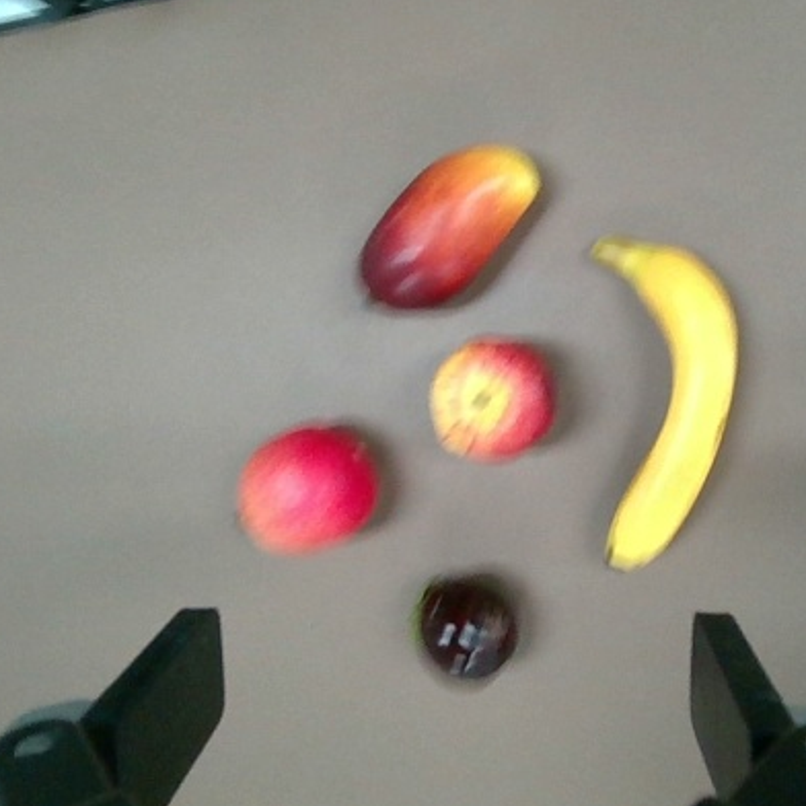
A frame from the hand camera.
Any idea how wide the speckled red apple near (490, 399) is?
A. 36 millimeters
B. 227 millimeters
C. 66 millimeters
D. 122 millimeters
C.
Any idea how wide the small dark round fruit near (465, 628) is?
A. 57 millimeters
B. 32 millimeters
A.
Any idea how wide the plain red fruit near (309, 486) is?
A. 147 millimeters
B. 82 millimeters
B.
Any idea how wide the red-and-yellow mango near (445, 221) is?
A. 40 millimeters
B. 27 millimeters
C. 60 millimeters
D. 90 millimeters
C.
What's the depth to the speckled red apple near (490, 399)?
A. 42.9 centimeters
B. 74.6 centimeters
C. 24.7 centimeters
A.
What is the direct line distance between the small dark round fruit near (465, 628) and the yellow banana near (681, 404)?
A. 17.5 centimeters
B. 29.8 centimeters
A.
